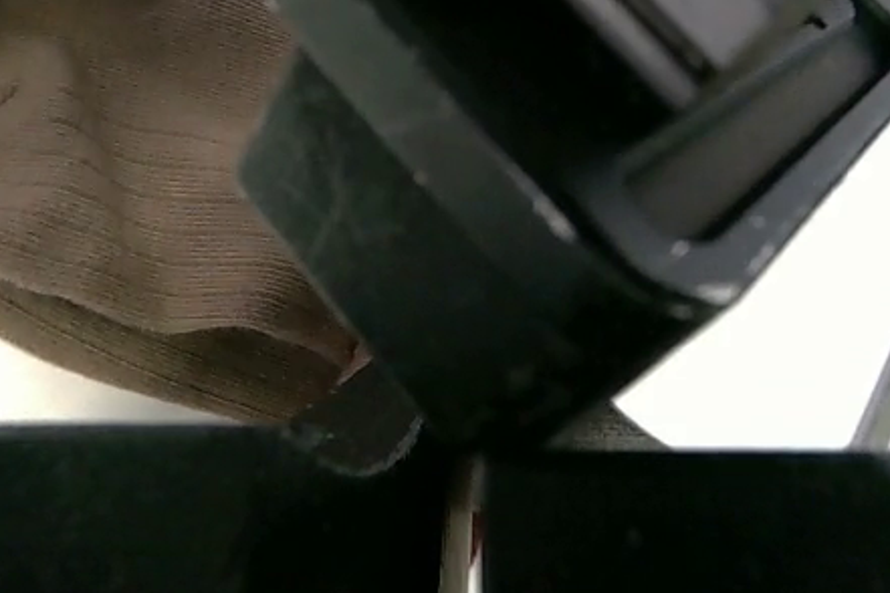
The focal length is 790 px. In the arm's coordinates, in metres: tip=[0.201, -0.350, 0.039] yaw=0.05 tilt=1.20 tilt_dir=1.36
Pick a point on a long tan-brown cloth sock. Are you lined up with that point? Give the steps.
Long tan-brown cloth sock: pixel (77, 75)
Spot straight below the gripper: (426, 296)
Offset right in the picture: about -0.071 m
Offset up in the picture: about 0.036 m
Picture right, in the arm's axes = (cos(yaw), sin(yaw)) = (cos(0.05), sin(0.05)) = (0.999, 0.050)
Picture up, in the arm's axes = (-sin(yaw), cos(yaw)) = (-0.050, 0.999)
Move = offset right * picture right + offset up * picture up = -0.071 * (0.999, 0.050) + 0.036 * (-0.050, 0.999) = (-0.073, 0.032) m
Goal = tip + move = (0.201, -0.350) + (-0.073, 0.032) = (0.128, -0.318) m
Distance to move = sqrt((-0.073)^2 + 0.032^2) = 0.080 m
Lined up (within 0.02 m)? 0.080 >= 0.02, so no
